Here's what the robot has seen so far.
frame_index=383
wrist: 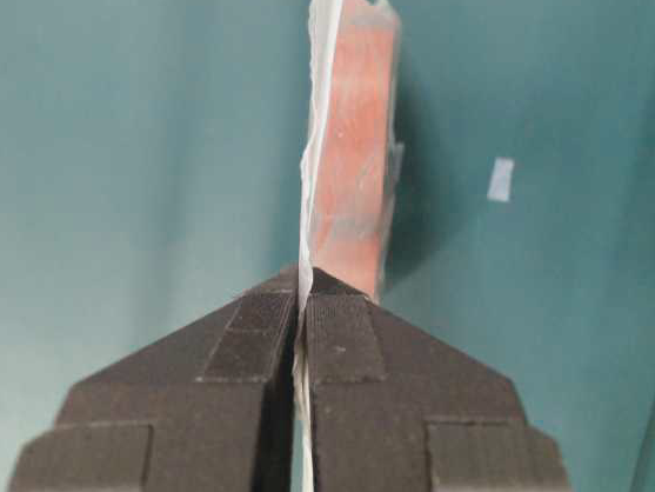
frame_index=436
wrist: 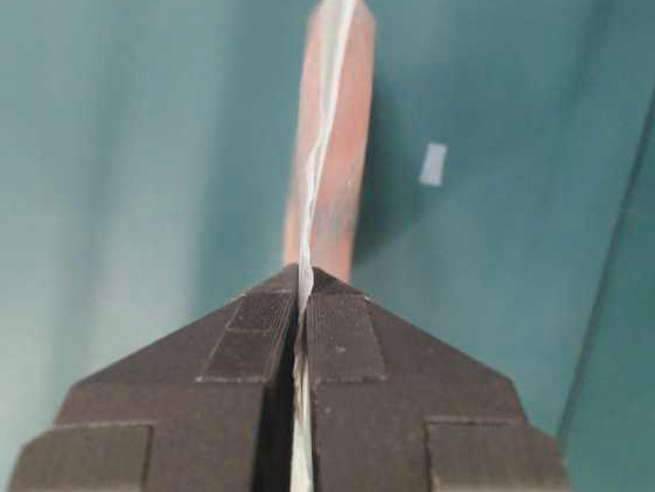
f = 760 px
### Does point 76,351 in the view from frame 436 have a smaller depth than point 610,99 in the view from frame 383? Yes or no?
No.

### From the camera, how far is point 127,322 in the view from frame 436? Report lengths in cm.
30.2 centimetres.

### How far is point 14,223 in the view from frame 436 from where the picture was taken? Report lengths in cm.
29.6 centimetres.

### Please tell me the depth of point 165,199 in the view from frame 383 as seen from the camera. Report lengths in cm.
29.5 centimetres.

